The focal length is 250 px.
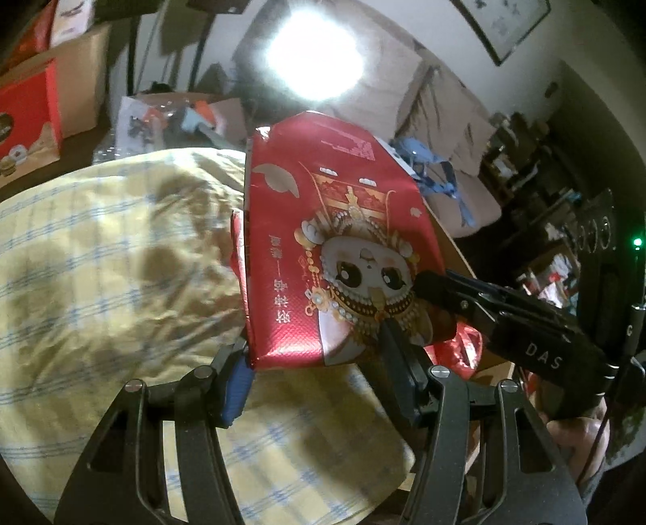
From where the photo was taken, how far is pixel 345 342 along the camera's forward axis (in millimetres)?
107

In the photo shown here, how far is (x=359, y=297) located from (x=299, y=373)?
3.90 inches

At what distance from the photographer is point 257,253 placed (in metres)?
0.106

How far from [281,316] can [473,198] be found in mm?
1587

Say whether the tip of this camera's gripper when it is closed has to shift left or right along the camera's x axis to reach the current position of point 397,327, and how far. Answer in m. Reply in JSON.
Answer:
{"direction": "right", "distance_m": 0.035}

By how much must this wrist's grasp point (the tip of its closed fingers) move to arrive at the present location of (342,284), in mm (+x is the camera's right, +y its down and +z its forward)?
(11, -23, -7)

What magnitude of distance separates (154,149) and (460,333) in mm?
637

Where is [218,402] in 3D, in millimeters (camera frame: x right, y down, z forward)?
(-32, 44, 64)

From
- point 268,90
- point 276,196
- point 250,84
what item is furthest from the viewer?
point 250,84

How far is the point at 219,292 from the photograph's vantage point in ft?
0.612

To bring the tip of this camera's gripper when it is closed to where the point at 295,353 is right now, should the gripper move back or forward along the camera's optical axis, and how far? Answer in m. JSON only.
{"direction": "back", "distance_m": 0.037}

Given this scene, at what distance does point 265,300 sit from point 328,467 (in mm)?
160

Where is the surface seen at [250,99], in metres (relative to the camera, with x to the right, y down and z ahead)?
(-0.197, -0.451, 0.574)

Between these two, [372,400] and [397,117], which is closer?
[372,400]

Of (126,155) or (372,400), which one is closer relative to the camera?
(372,400)

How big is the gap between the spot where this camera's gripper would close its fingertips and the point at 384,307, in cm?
3.6

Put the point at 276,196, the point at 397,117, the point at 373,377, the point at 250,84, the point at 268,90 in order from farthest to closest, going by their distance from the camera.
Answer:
1. the point at 397,117
2. the point at 250,84
3. the point at 268,90
4. the point at 373,377
5. the point at 276,196

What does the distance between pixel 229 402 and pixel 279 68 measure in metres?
0.715

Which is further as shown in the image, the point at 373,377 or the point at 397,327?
the point at 373,377

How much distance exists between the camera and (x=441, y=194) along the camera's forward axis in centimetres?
95.4

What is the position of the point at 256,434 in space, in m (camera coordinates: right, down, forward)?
(-0.047, 0.126, 0.144)

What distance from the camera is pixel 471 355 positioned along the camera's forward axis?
11.12 inches

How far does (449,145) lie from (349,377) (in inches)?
57.66

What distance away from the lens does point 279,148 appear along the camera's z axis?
0.143 meters

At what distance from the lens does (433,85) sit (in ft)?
2.897

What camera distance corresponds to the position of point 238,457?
0.422 ft

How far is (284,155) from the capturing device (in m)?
0.143
